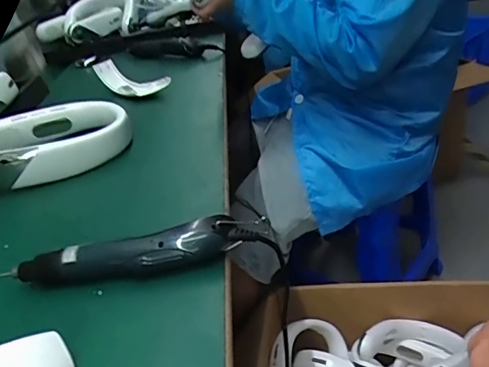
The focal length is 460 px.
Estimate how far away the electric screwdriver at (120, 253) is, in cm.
43.9
